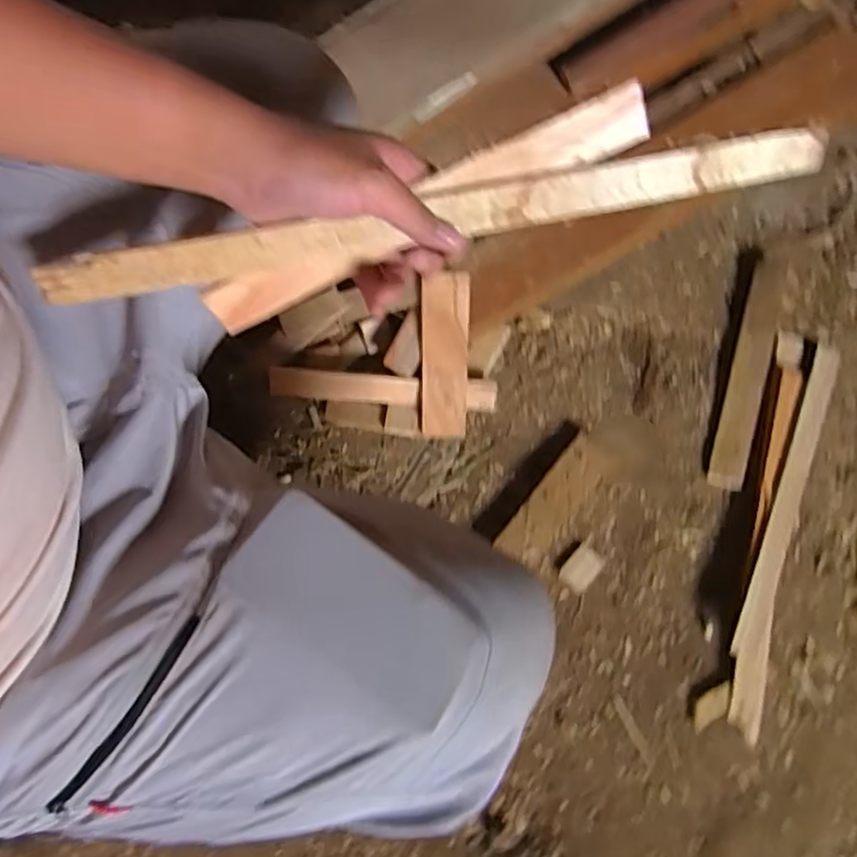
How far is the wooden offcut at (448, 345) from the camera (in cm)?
78.2
